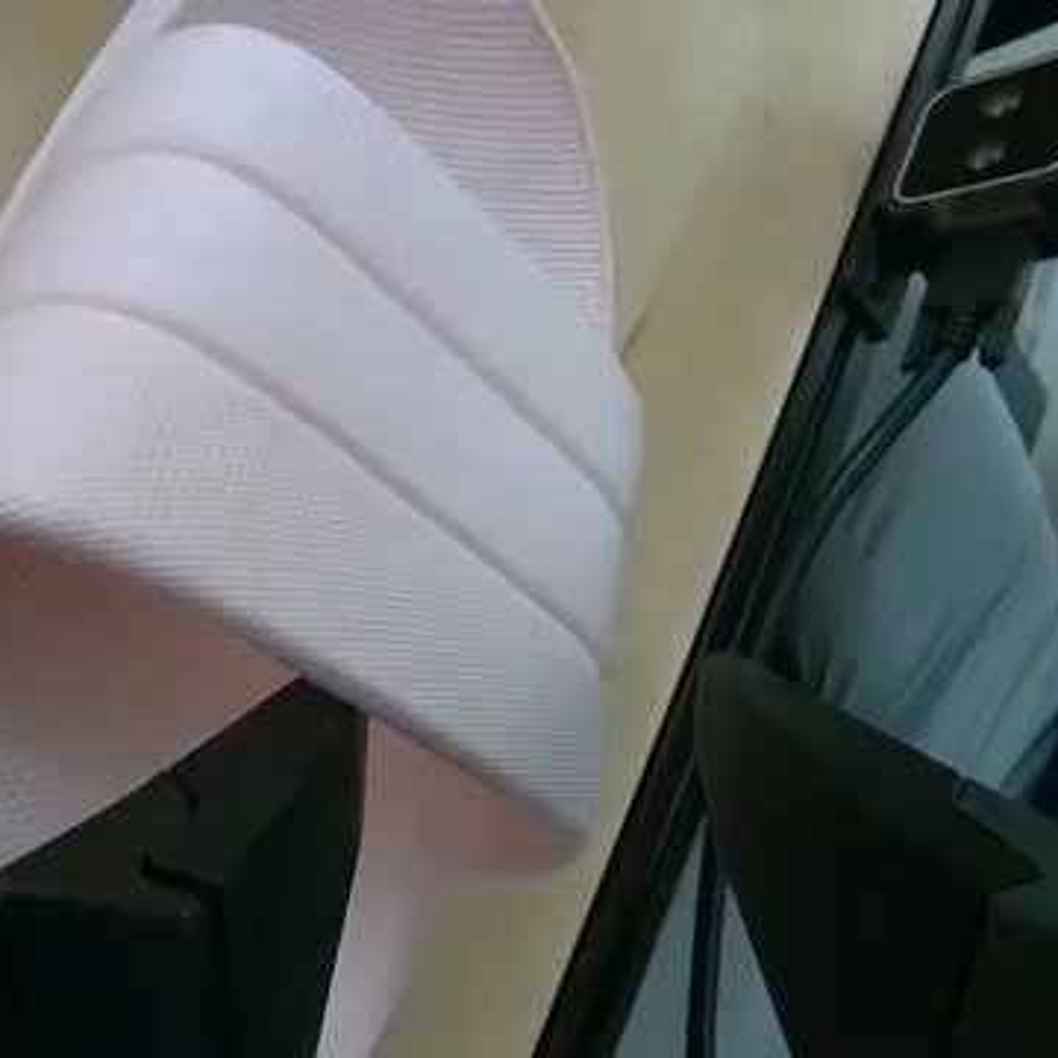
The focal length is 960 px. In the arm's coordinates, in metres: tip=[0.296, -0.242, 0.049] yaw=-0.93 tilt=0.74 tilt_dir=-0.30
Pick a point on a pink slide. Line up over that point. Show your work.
Pink slide: pixel (260, 459)
Going straight down, the gripper lands at: (523, 699)
Offset right in the picture ≈ -0.034 m
Offset up in the picture ≈ 0.026 m
Picture right, in the arm's axes = (cos(yaw), sin(yaw)) = (cos(-0.93), sin(-0.93)) = (0.598, -0.802)
Picture up, in the arm's axes = (-sin(yaw), cos(yaw)) = (0.802, 0.598)
Move = offset right * picture right + offset up * picture up = -0.034 * (0.598, -0.802) + 0.026 * (0.802, 0.598) = (0.001, 0.043) m
Target = tip + move = (0.296, -0.242) + (0.001, 0.043) = (0.297, -0.199) m
Length of the move = sqrt(0.001^2 + 0.043^2) = 0.043 m
Lined up before the move (within 0.02 m)? 0.043 >= 0.02, so no
